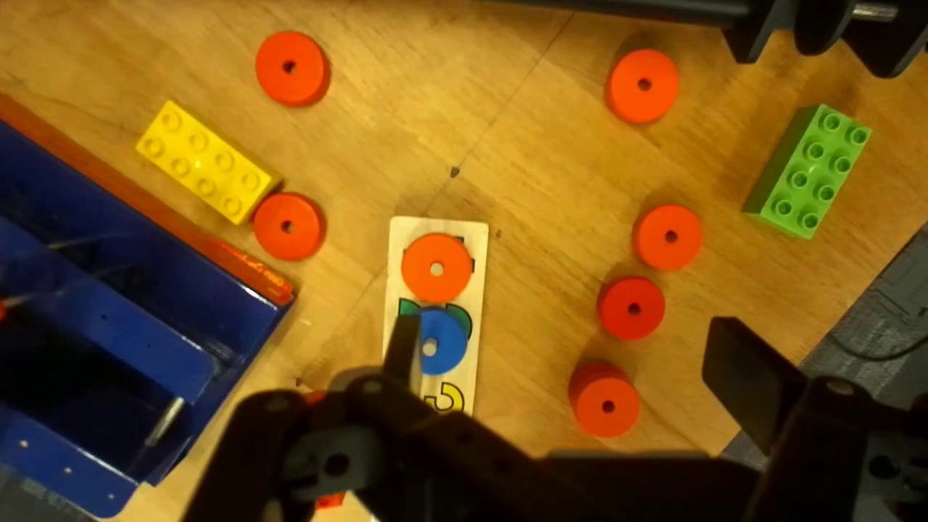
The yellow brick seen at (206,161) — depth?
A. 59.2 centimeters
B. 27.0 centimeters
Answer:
B.
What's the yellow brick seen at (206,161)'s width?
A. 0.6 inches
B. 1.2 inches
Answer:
B.
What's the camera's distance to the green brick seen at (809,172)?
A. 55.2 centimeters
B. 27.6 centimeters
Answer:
B.
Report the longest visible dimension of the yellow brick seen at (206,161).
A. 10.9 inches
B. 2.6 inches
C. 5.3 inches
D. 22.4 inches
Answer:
B.
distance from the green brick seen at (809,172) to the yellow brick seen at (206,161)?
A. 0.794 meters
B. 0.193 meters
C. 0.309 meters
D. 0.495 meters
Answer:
C.
